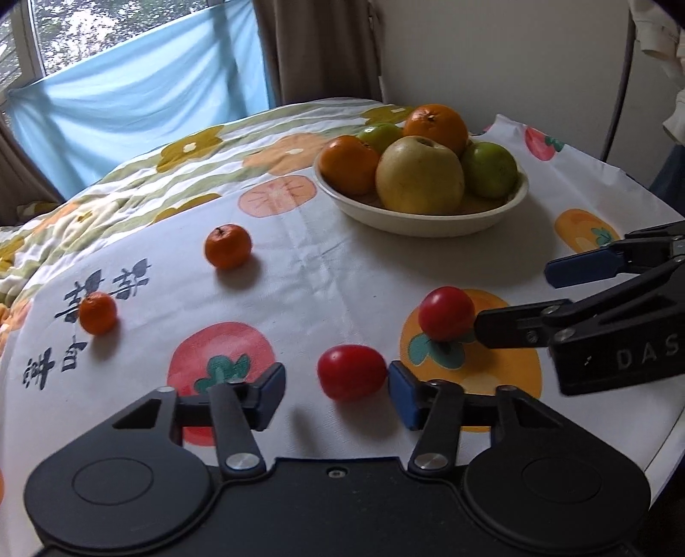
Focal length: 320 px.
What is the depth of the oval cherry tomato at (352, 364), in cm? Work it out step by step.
True span: about 2.9 cm
Endpoints: (352, 344), (352, 402)
Apparent span = 402 - 344 = 58 px
Distance = focal length * true span / apparent span = 320 * 2.9 / 58 = 16.0 cm
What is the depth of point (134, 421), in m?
0.076
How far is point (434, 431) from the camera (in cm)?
7.3
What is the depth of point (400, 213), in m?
0.234
